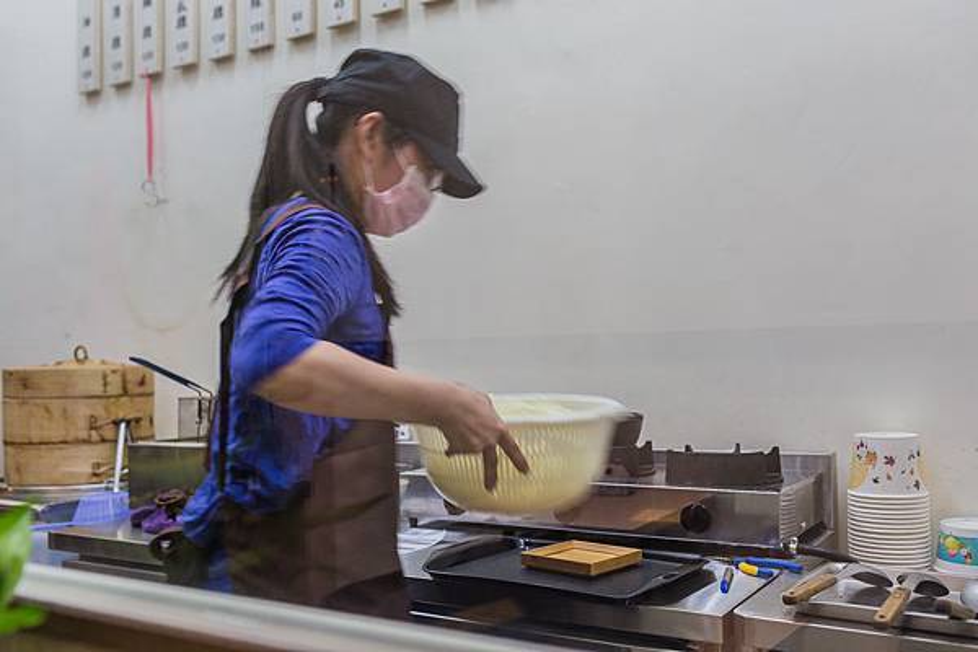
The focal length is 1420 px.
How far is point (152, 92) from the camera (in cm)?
258.8
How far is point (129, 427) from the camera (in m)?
2.581
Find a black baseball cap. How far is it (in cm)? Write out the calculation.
Pixel: (408, 108)
Edges: (351, 54), (483, 186)
Span in pixels = sqrt((483 - 351)^2 + (186 - 54)^2) = 187 px
Real span ≈ 27.5 cm
Depth = focal length * real span / span in pixels = 1420 * 27.5 / 187 = 208.8 cm
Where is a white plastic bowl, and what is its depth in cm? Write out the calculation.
Pixel: (545, 447)
Edges: (432, 483), (626, 413)
Span in pixels = sqrt((626 - 432)^2 + (483 - 413)^2) = 206 px
Real span ≈ 27.8 cm
Depth = focal length * real span / span in pixels = 1420 * 27.8 / 206 = 191.6 cm
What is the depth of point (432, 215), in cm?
209.8
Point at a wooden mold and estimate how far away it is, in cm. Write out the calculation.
Pixel: (581, 558)
Edges: (522, 558), (641, 558)
Span in pixels = 641 - 522 = 119 px
Real span ≈ 16.9 cm
Depth = focal length * real span / span in pixels = 1420 * 16.9 / 119 = 201.7 cm
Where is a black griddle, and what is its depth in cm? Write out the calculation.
Pixel: (512, 569)
Edges: (427, 563), (698, 569)
Span in pixels = sqrt((698 - 427)^2 + (569 - 563)^2) = 271 px
Real span ≈ 39.0 cm
Depth = focal length * real span / span in pixels = 1420 * 39.0 / 271 = 204.4 cm
